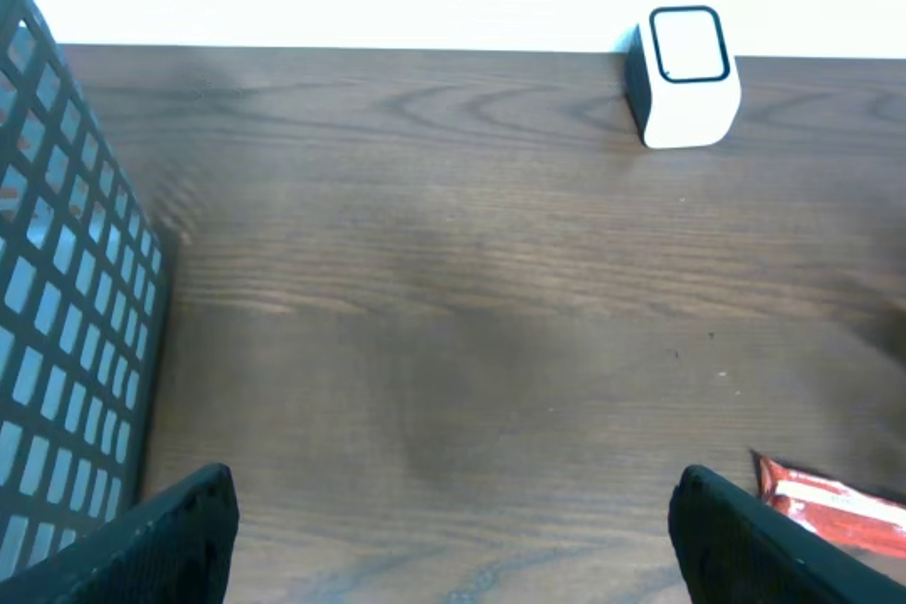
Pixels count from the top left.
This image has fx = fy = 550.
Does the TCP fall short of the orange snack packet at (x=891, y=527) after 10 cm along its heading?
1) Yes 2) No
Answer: 1
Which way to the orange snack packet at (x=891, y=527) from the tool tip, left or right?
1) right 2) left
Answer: 1
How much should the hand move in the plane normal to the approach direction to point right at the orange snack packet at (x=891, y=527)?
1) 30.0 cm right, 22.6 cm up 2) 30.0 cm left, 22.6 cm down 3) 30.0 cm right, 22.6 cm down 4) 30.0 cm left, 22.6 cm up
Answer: 3
